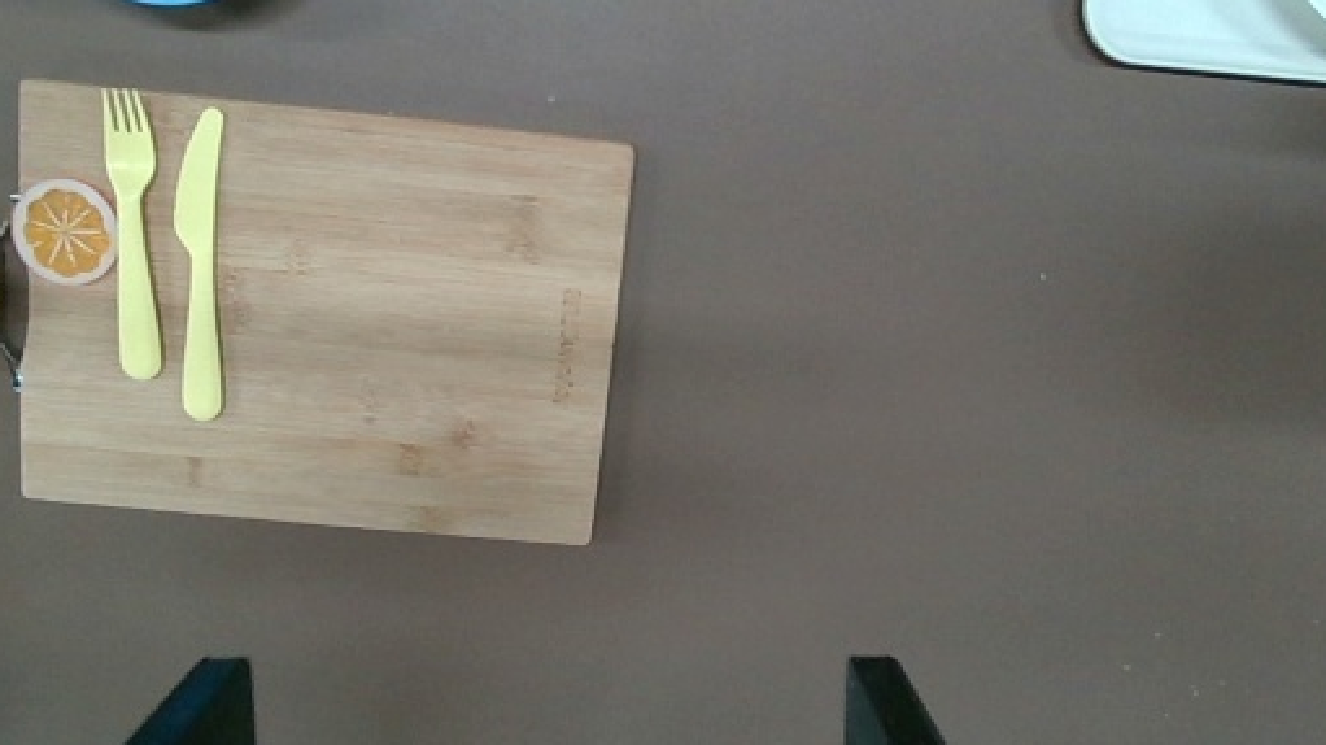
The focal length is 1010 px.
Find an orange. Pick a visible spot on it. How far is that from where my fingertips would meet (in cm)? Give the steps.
Where the fingertips would meet: at (552, 679), depth ≈ 16.4 cm
Orange: at (63, 216), depth ≈ 53.9 cm
Forward = object depth − fingertip depth = 53.9 − 16.4 = 37.5 cm
Right of the fingertips ≈ -28.8 cm
Down from the fingertips ≈ -10.7 cm
Straight-line distance = √(forward² + right² + down²) = √(37.5² + (-28.8)² + (-10.7)²) = 48.5 cm
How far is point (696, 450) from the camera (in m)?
0.603
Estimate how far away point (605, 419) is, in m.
0.595
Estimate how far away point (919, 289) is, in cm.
59.2
